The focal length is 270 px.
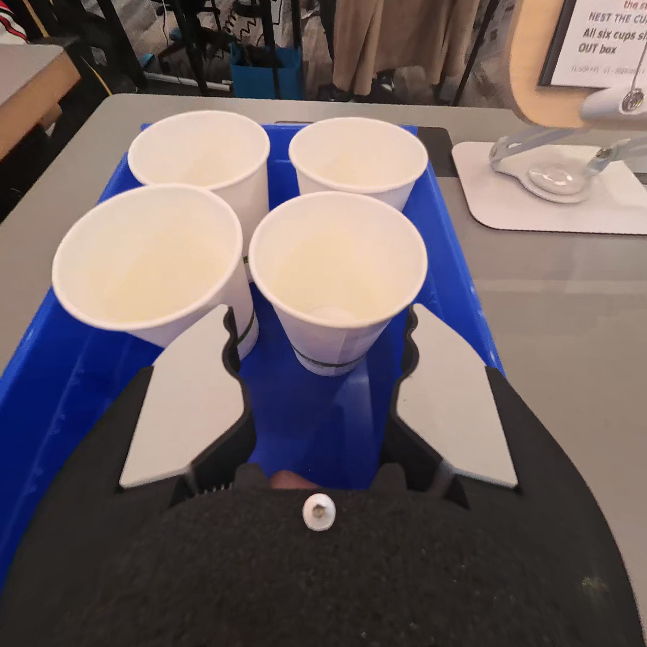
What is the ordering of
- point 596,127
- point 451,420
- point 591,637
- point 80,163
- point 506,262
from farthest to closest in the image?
1. point 80,163
2. point 506,262
3. point 596,127
4. point 451,420
5. point 591,637

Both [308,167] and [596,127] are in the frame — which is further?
[596,127]

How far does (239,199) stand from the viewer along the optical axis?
0.571ft

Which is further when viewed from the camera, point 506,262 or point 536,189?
point 536,189

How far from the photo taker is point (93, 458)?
0.202ft

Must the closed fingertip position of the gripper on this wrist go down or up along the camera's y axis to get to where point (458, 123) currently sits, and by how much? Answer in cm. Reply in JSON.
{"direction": "up", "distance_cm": 29.1}

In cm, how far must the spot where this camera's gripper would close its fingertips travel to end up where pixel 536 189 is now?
34.9

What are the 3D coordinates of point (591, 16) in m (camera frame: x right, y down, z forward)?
(0.162, -0.185, 0.164)

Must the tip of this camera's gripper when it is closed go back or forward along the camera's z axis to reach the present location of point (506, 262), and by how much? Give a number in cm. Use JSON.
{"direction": "forward", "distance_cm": 13.9}

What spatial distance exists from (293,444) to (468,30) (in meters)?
1.81

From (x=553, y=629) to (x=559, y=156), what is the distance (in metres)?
0.51

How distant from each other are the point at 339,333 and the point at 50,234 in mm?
353

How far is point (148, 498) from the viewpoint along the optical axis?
5.5cm

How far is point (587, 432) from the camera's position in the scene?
0.20m

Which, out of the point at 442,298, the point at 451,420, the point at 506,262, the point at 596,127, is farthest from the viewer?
the point at 506,262

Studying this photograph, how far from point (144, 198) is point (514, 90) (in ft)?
0.82

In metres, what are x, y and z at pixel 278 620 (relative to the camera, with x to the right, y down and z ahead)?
(-0.006, 0.041, 0.038)

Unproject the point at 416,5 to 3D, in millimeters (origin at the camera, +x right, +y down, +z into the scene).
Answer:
(397, -1359, 1160)

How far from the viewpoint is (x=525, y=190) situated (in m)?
0.33

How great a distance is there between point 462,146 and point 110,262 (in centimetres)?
43.3

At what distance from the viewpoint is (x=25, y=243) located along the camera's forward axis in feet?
0.93

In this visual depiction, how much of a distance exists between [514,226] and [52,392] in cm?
40.7

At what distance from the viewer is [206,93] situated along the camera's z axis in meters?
0.98

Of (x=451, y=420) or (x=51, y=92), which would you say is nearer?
(x=451, y=420)

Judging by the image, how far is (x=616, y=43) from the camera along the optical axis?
0.17 meters

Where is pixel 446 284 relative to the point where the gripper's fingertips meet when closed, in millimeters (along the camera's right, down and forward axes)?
(72, -13, 14)

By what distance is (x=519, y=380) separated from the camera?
22.3 cm
